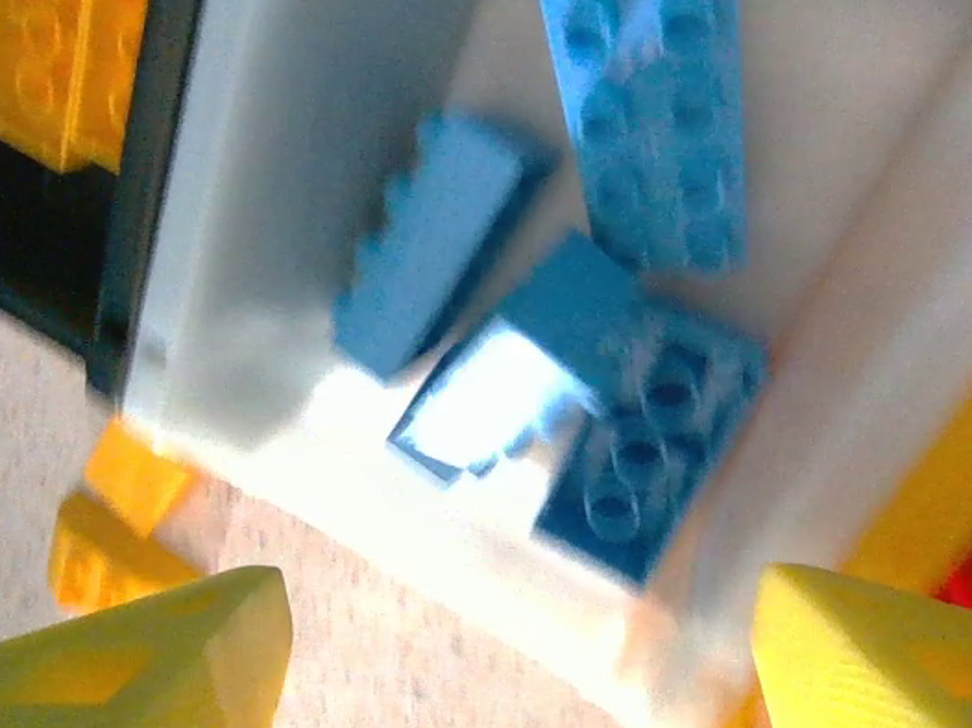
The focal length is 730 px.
**Question:** how far to strafe and how far to raise or lower to aim at the light blue lego near <643, 21>
[A] left by 2.2 cm, down by 6.5 cm
[B] right by 2.2 cm, down by 6.5 cm
[C] right by 2.2 cm, up by 6.5 cm
[D] left by 2.2 cm, up by 6.5 cm
**Answer:** C

**Question:** Suppose you drive the end effector forward by 10 cm. Would you still come up short of the light blue lego near <643, 21>?
[A] Yes
[B] No
**Answer:** B

